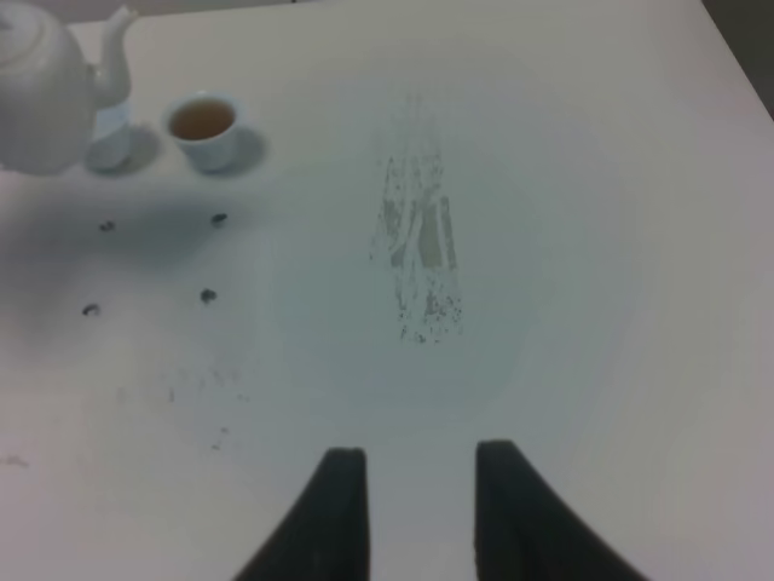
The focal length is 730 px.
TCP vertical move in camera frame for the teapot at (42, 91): up
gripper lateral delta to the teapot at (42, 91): left: 17.8 cm
